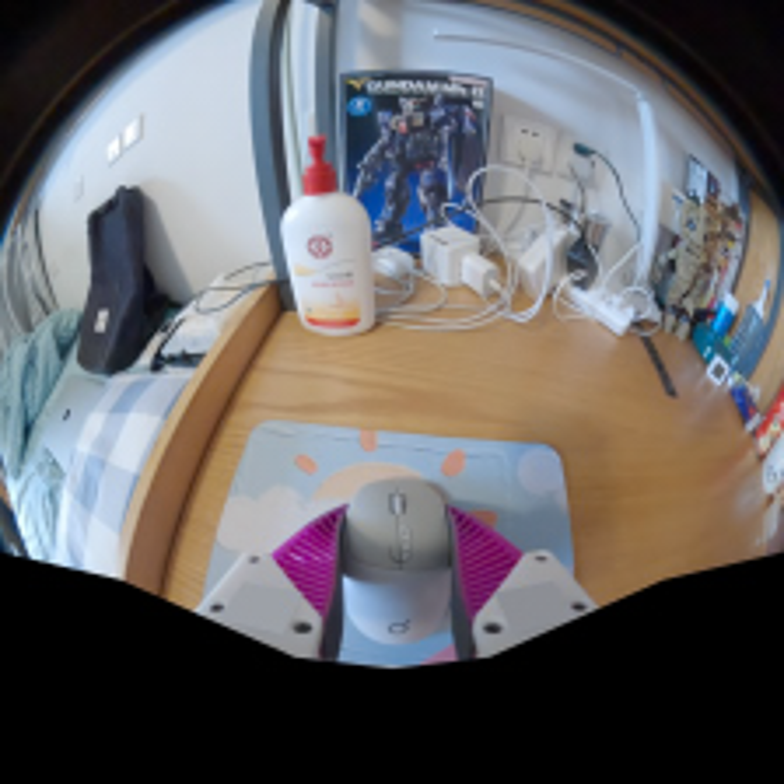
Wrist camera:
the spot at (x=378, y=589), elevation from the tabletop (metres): 0.056
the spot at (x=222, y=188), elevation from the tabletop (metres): 0.139
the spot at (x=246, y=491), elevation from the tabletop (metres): 0.000
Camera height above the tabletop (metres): 0.208
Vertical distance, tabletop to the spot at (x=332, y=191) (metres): 0.153
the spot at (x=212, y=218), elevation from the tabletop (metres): 0.076
